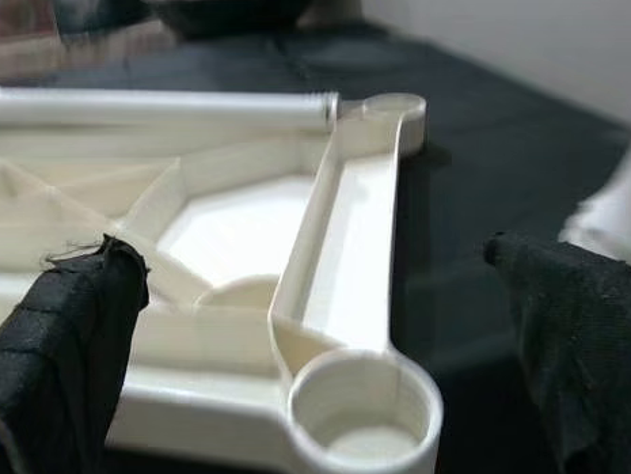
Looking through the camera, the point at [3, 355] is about 6.5 cm away.
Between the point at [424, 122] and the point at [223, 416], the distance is 33.8 cm.
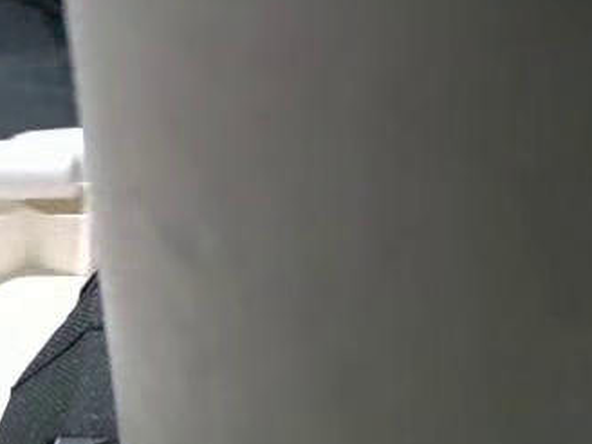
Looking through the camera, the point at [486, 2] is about 3.9 cm away.
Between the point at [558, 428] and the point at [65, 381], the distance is 4.4 cm.
